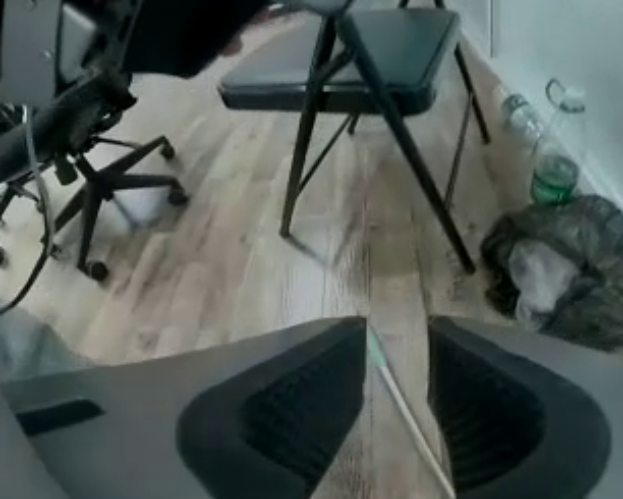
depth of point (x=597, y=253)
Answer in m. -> 0.385
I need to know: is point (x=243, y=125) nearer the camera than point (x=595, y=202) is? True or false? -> false
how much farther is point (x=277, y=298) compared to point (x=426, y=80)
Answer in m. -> 0.402
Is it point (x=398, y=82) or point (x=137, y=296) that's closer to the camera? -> point (x=398, y=82)
